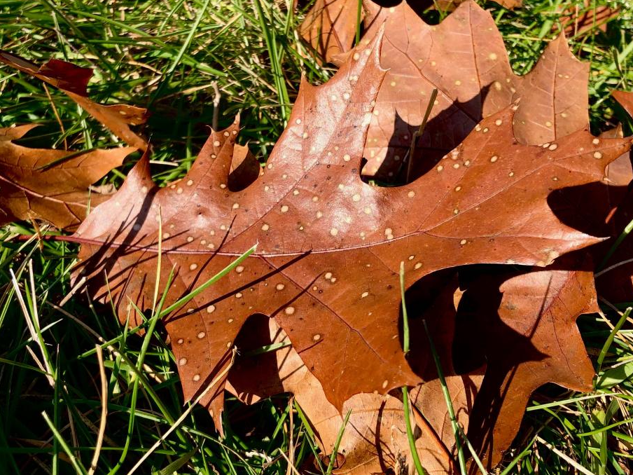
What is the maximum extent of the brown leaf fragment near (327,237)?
~0.140 meters
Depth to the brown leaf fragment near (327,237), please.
~0.221 meters
